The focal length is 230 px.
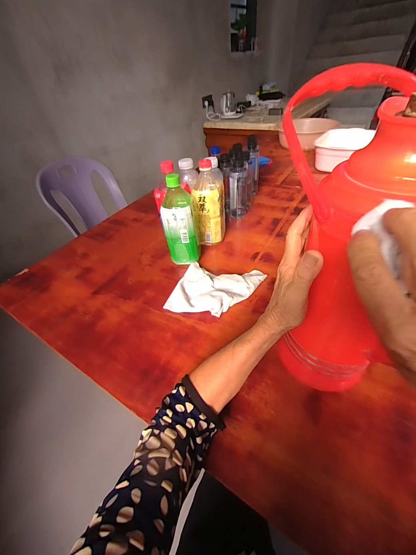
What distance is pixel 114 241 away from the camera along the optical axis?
0.743 metres

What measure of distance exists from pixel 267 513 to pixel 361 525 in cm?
10.3

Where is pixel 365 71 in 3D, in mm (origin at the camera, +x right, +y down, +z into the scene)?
(155, -202, 222)

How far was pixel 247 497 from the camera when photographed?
276 millimetres

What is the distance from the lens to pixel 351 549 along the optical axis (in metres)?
0.241

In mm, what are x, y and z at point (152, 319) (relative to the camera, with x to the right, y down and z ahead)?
(-121, 91, 494)

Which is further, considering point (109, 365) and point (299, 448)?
point (109, 365)

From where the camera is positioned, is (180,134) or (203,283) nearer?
(203,283)

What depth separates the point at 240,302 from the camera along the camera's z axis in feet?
1.615

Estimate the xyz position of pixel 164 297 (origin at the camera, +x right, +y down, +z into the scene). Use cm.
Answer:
(-10.2, 4.8, 53.3)

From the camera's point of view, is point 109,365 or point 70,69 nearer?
point 109,365

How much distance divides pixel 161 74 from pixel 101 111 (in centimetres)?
62.4

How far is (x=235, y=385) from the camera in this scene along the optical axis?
0.292m

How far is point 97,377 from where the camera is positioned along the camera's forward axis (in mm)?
413

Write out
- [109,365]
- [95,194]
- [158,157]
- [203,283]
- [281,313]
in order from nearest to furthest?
[281,313] → [109,365] → [203,283] → [95,194] → [158,157]

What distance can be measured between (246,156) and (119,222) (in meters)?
0.487

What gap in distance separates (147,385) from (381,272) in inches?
15.02

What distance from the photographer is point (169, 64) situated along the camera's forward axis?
1.880m

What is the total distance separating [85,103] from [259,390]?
6.596 ft

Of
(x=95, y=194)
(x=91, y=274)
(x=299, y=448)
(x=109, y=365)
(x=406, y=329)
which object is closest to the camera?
(x=406, y=329)

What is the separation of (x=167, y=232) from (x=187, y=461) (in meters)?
0.430

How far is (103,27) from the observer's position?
57.46 inches

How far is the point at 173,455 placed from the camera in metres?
0.246
